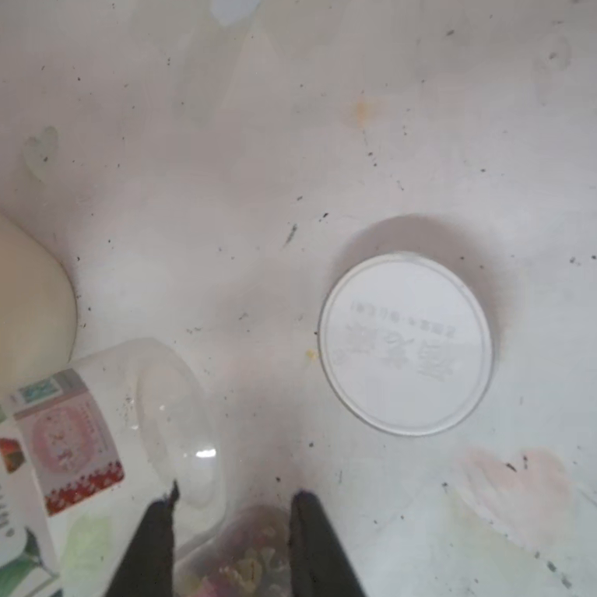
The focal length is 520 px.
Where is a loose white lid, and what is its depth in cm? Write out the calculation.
Pixel: (405, 342)
Opposite edges: (321, 360), (488, 329)
Size in the image = sqrt((488 - 321)^2 + (360 - 329)^2) = 170 px
True size ≈ 6.5 cm
Distance = focal length * true size / size in the image = 520 * 6.5 / 170 = 19.9 cm
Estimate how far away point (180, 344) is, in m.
0.271
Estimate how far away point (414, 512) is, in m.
0.207
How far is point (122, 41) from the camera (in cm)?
30.8
